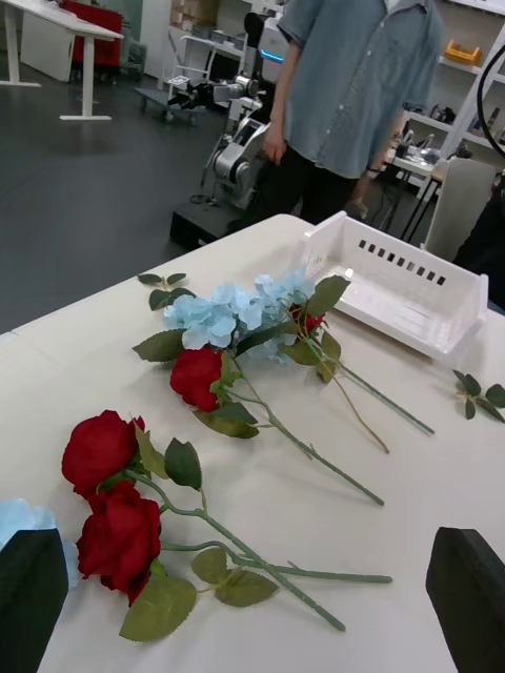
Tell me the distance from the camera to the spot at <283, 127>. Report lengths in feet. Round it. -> Approximately 5 feet.
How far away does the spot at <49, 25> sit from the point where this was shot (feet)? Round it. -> Approximately 16 feet.
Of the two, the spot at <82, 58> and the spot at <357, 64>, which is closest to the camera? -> The spot at <357, 64>.
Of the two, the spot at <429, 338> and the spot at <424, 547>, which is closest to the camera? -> The spot at <424, 547>.
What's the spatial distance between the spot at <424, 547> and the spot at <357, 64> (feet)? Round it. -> Approximately 5 feet.
